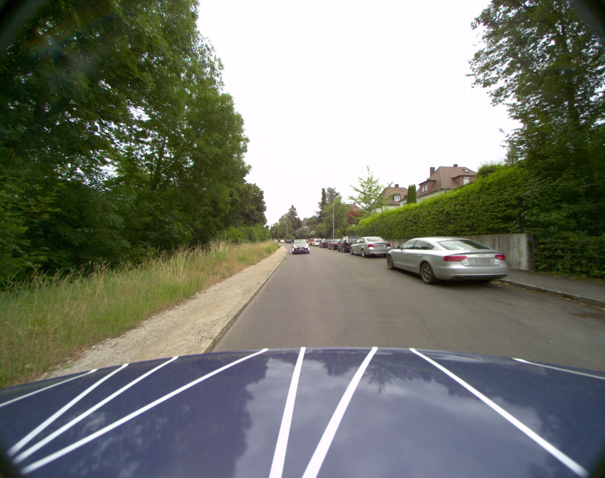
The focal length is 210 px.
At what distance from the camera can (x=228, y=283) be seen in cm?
746

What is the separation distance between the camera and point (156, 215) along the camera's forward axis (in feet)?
35.4

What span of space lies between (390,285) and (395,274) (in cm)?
204

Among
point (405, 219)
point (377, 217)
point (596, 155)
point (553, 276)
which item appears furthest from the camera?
point (377, 217)

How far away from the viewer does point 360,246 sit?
14.8 meters

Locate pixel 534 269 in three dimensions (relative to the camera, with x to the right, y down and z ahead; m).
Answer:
(7.54, 0.92, 6.94)

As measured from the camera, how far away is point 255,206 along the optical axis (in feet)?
111

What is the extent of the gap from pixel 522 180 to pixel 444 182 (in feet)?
100

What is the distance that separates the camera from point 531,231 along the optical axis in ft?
25.6

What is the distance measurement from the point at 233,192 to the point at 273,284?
17679mm

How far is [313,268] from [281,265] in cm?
250

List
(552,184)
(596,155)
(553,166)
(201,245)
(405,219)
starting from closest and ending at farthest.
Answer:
(596,155) → (553,166) → (552,184) → (405,219) → (201,245)

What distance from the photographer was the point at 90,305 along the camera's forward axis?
3.91 meters

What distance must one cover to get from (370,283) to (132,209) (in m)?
11.6

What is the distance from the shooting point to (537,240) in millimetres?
6878

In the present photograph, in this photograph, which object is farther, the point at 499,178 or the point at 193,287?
the point at 499,178

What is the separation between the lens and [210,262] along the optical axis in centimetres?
819

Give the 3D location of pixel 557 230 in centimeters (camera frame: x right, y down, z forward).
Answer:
(802, -33, 670)

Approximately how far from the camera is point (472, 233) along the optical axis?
9.55 metres

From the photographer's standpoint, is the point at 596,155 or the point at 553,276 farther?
the point at 553,276

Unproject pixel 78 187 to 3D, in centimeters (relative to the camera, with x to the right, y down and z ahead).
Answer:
(-870, -207, 821)

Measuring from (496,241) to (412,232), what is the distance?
6.69m

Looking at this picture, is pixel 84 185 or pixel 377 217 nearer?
pixel 84 185
